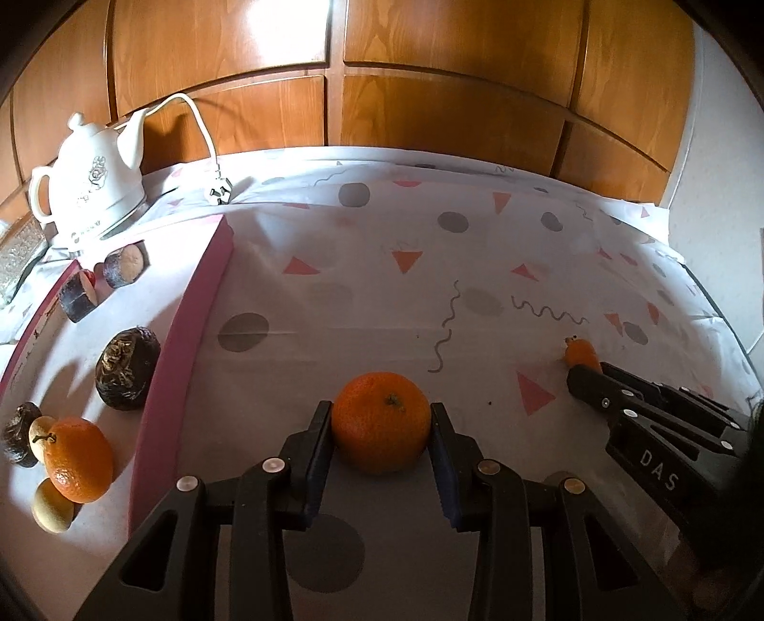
<question>How far into the scene is the mandarin, counting from the camera?</question>
<answer>0.093 m.</answer>
<question>narrower than 0.06 m, the mandarin? Return a boolean.</question>
<answer>True</answer>
<question>Who is nearer to the camera, the pink-edged tray or the dark wrinkled fruit?</question>
<answer>The dark wrinkled fruit.</answer>
